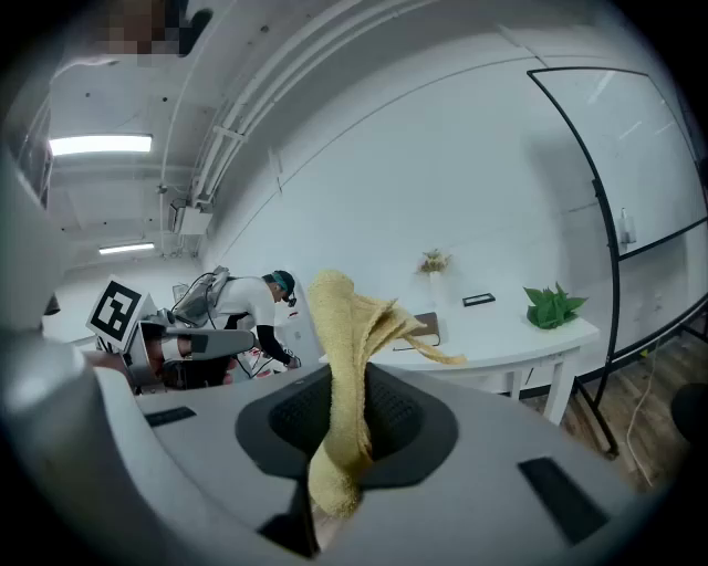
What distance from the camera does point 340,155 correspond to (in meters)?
1.162

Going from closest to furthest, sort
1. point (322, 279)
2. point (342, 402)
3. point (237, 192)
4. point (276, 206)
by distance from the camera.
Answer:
1. point (342, 402)
2. point (322, 279)
3. point (276, 206)
4. point (237, 192)

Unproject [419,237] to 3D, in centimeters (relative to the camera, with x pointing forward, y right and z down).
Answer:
(96.1, 40.4, -26.5)

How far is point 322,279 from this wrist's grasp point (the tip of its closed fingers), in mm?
56

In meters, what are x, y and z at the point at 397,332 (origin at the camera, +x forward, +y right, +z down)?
(0.105, 0.029, 0.034)

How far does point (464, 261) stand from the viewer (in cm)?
84.4

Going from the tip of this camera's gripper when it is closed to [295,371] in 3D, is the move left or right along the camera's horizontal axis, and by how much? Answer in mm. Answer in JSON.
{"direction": "left", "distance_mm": 26}

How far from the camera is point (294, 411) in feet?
0.203

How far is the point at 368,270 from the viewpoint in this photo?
1177mm

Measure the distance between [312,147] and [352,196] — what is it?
73.5cm

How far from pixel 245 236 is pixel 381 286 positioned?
2125 millimetres

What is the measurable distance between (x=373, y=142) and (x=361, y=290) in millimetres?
1107

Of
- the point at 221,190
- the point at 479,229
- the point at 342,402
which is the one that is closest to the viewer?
the point at 342,402

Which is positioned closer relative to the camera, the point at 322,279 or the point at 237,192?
the point at 322,279

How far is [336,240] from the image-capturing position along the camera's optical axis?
4.239 feet

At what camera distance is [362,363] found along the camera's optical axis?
9.6cm

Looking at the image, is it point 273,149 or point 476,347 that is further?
point 273,149

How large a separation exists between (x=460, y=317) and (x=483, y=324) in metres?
0.129

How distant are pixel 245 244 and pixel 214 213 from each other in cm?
174.3

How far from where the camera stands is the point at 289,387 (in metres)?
0.068

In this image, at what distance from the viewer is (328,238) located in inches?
52.63

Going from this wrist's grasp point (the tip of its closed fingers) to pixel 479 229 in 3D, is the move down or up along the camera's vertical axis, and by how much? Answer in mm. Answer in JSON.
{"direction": "up", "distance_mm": 336}

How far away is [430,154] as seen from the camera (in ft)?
2.731

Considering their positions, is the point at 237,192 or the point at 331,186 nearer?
the point at 331,186

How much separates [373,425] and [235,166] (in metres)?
3.443

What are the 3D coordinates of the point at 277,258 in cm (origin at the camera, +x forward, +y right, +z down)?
(175.7, -84.8, -25.0)

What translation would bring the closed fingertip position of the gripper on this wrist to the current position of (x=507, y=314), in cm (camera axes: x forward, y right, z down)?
(40.6, 61.0, 8.1)
